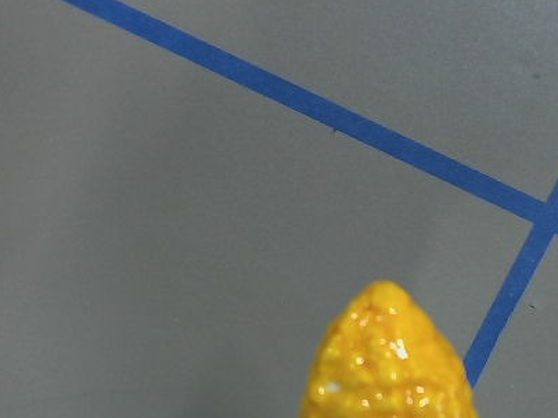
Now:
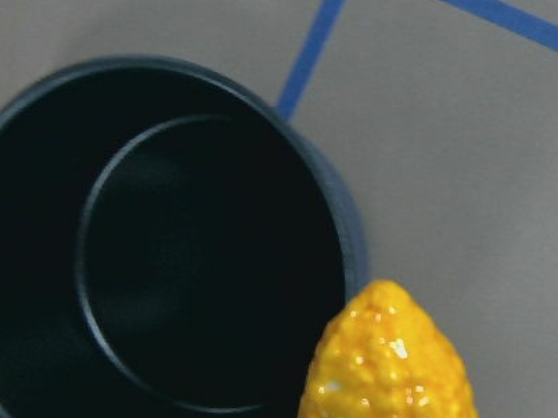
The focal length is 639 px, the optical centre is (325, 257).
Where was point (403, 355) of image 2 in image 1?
moved
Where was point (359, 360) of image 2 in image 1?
moved
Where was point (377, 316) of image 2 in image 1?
moved
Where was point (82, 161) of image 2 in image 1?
out of view
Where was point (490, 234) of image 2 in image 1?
out of view
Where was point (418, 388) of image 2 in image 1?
moved
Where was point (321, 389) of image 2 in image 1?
moved
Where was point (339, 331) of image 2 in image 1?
moved
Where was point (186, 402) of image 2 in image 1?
out of view
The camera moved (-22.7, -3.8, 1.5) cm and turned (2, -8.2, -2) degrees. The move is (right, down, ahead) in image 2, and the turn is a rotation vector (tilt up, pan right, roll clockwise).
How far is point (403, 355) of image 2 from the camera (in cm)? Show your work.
Match in image 1: it moved, so can't triangulate
Depth by eye ≈ 13.6 cm
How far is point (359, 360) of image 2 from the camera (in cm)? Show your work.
Match in image 1: it moved, so can't triangulate
Depth by eye ≈ 13.5 cm
